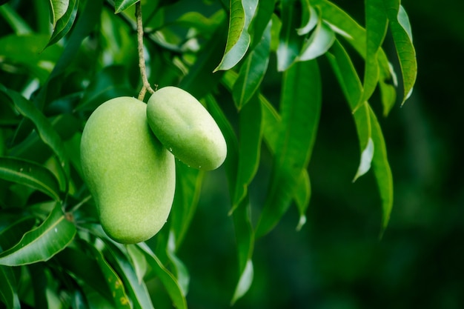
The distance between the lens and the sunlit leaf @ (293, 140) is 95.3 centimeters.
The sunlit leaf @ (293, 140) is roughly 3.2 centimeters across.
